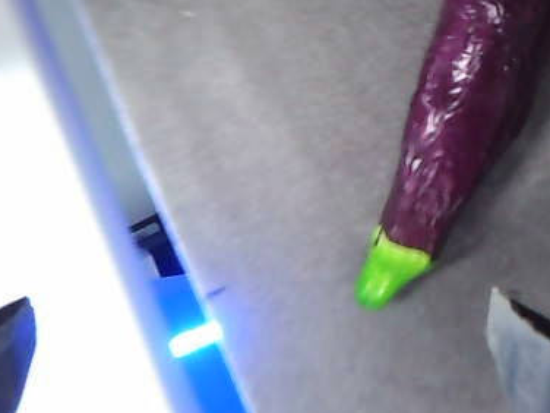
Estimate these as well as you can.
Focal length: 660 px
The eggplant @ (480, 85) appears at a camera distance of 0.20 meters.
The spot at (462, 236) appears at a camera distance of 0.23 meters.
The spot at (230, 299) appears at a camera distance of 0.25 meters.
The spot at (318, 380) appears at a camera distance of 0.24 meters.
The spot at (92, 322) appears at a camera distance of 0.27 meters.
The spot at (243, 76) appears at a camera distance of 0.25 meters.
